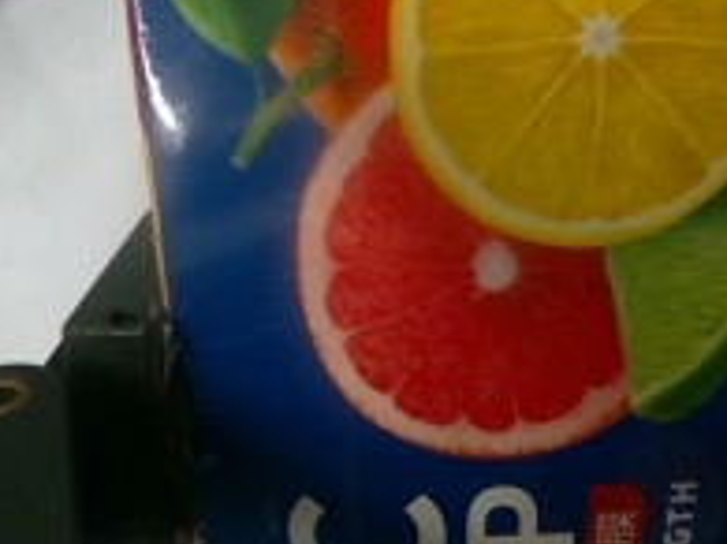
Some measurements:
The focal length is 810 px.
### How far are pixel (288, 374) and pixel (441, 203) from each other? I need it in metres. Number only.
0.018

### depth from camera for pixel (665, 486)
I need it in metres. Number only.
0.067

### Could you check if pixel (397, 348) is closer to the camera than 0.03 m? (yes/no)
No.

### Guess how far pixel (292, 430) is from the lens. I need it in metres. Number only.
0.066

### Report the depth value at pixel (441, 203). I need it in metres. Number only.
0.057

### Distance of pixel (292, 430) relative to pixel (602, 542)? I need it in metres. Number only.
0.028

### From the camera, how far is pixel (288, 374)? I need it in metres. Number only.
0.063

